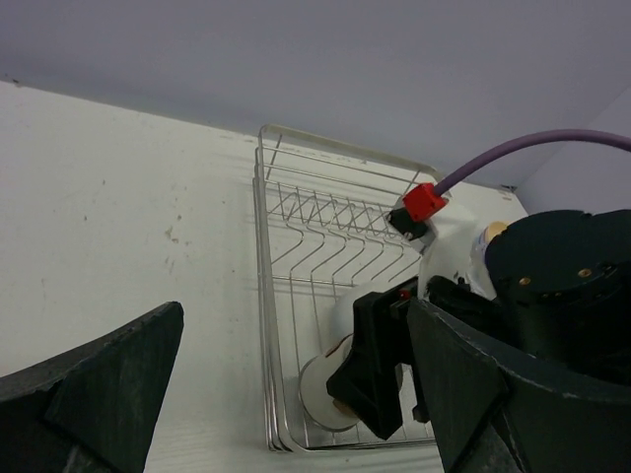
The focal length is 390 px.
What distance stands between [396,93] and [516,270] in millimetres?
601

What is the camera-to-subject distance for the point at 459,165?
893mm

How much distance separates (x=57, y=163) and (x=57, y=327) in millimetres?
224

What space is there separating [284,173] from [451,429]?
0.564 metres

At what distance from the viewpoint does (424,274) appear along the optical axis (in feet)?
0.804

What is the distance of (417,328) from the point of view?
138 mm

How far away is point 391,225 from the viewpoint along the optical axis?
0.254m

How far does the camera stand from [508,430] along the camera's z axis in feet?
0.252

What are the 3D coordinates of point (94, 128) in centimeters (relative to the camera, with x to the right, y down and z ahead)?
(-31.9, -15.6, 53.3)

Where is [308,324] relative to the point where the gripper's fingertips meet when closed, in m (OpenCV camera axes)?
(-0.009, 0.082, 0.335)

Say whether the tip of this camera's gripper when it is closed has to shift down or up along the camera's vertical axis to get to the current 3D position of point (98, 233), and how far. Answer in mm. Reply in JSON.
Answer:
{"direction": "up", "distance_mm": 32}

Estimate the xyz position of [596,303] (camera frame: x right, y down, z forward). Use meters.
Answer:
(0.114, 0.026, 0.157)

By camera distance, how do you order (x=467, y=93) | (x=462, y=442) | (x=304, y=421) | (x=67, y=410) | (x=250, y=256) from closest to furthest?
(x=67, y=410) < (x=462, y=442) < (x=304, y=421) < (x=250, y=256) < (x=467, y=93)

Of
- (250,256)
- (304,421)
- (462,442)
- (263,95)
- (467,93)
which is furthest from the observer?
(467,93)

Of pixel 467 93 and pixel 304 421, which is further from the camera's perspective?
pixel 467 93

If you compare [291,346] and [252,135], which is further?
[252,135]

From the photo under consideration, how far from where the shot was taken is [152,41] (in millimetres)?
551

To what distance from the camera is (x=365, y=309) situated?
0.796ft

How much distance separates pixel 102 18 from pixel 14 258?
346 mm

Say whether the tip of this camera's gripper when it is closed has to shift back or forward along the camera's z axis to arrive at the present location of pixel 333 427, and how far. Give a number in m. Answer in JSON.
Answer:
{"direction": "forward", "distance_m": 0.194}

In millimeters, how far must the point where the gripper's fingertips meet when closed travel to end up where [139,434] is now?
67

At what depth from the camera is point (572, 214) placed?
17.7 cm

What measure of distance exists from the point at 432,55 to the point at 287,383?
57.2 cm

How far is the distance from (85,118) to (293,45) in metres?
0.323

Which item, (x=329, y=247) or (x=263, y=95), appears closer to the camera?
(x=329, y=247)

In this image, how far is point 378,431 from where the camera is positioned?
261 mm

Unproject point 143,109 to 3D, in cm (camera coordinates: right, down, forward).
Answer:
(-29.0, -21.1, 62.0)
